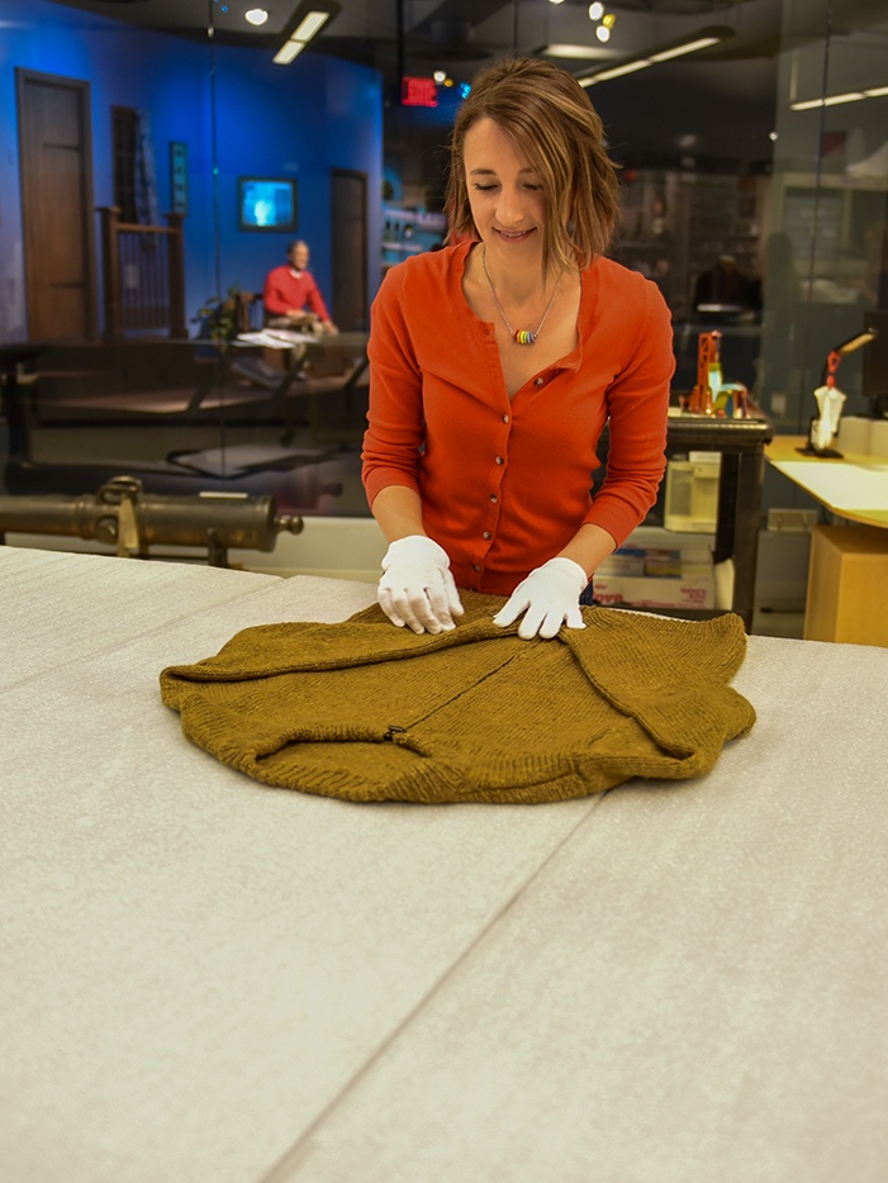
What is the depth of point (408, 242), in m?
5.160
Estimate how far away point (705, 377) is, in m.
3.953
